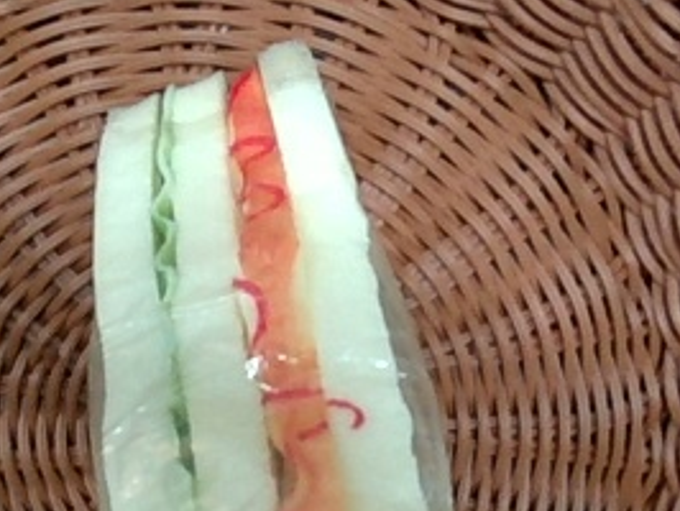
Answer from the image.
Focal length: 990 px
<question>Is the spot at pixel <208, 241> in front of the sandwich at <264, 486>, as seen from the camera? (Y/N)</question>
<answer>N</answer>
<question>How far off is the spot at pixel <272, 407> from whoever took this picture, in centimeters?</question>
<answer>15.0 centimeters</answer>
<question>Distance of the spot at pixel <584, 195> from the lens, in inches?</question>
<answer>9.2 inches</answer>
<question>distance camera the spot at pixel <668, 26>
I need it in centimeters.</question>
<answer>19.8 centimeters</answer>
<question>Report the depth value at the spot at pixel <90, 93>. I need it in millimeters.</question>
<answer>227 millimeters</answer>
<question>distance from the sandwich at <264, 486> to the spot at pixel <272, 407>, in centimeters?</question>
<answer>1.3 centimeters</answer>
